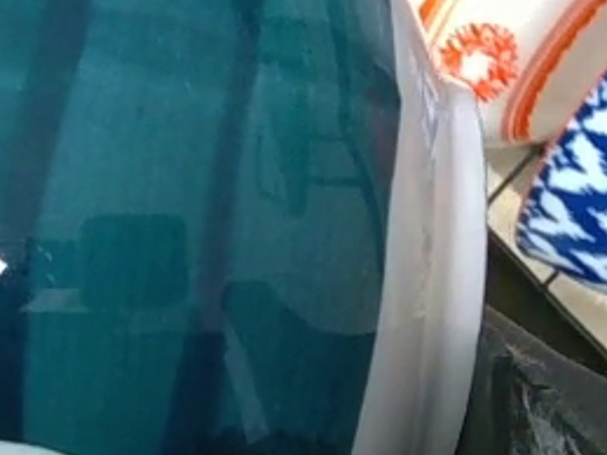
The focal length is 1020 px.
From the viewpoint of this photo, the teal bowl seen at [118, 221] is 0.086 m away.
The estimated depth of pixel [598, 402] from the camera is 0.100 m.
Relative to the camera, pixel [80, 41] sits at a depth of 0.089 m.
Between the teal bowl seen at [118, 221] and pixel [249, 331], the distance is 0.015 m.
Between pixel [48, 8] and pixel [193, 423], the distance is 0.039 m.
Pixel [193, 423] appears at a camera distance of 0.088 m.
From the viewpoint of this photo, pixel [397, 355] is 0.098 m away.
